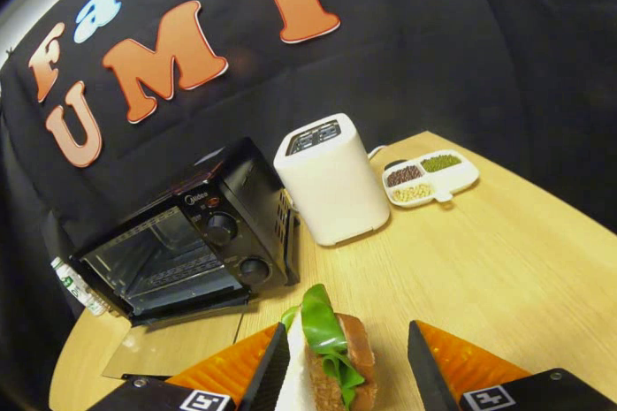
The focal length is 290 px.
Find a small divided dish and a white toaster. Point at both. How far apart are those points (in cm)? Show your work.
Small divided dish: pixel (439, 173), depth ≈ 42.3 cm
White toaster: pixel (322, 164), depth ≈ 33.3 cm
Difference across the image ≈ 17.1 cm
Depth difference = 42.3 - 33.3 = 9.0 cm
Distance = √(difference across the image² + depth difference²) = √(17.1² + 9.0²) = 19.3 cm
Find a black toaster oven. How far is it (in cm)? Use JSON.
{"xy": [200, 251], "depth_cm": 43.8}
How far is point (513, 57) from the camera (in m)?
0.56
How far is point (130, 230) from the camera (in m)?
0.27
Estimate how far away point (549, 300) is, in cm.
20.4
